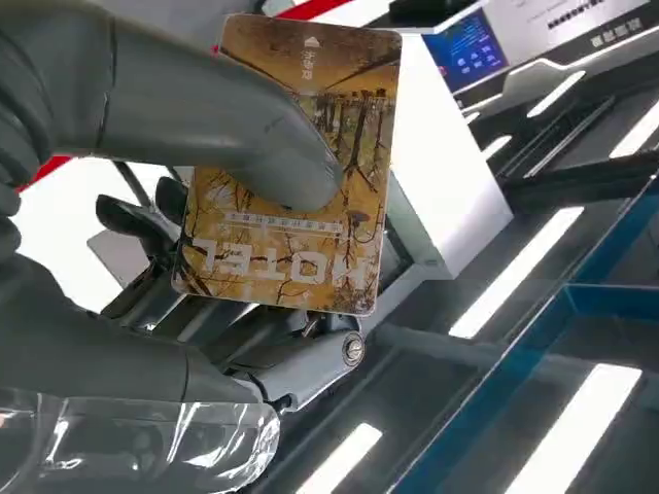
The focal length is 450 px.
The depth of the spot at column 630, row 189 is 349 centimetres.
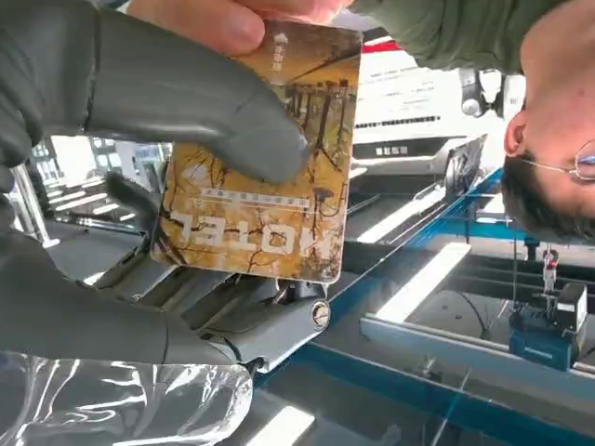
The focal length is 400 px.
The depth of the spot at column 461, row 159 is 492 centimetres.
